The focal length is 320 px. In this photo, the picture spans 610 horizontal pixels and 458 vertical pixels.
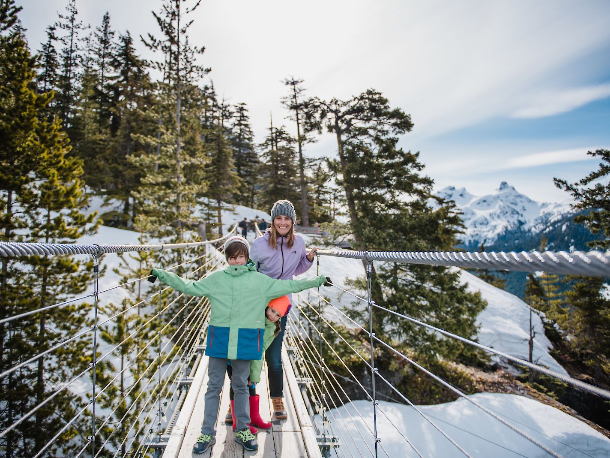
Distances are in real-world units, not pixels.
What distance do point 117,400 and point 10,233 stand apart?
4.31 metres

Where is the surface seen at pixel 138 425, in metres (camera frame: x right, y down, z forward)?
(-3.60, 4.24, 7.04)

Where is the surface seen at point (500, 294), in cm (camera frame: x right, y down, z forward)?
(1203, 401, 1984)

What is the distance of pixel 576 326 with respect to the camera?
15493mm

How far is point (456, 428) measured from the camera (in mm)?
9205

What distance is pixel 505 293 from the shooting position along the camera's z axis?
66.1ft

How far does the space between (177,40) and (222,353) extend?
532 inches

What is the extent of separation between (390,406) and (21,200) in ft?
37.0

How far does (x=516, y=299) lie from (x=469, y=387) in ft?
33.9

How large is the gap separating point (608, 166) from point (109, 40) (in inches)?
1137

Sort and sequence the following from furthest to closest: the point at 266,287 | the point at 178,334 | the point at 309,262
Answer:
the point at 178,334, the point at 309,262, the point at 266,287

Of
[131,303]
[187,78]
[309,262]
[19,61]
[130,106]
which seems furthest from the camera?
[130,106]

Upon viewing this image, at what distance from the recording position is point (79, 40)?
80.1 ft

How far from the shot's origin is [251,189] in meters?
28.2

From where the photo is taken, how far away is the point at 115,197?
16.5 m

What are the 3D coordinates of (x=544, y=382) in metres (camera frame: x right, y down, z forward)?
(12.19, 7.80, 16.45)

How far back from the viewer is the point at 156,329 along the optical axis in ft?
28.3

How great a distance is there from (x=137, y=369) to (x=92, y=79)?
20085 millimetres

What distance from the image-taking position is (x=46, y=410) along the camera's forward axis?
20.8 feet

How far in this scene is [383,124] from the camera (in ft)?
36.8

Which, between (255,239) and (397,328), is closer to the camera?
(255,239)

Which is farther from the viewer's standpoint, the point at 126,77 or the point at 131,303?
the point at 126,77

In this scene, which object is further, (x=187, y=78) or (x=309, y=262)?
(x=187, y=78)
